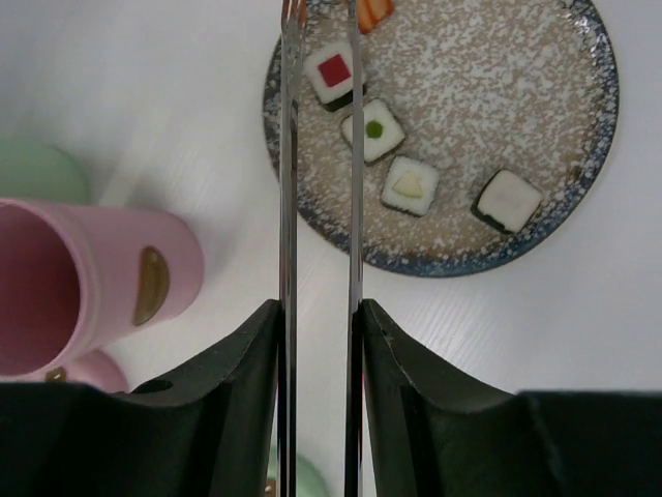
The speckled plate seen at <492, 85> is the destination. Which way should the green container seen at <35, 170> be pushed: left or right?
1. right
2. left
1
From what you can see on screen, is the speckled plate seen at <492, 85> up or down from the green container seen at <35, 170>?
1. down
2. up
2
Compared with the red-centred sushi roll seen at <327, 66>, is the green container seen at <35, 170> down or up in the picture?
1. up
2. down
2
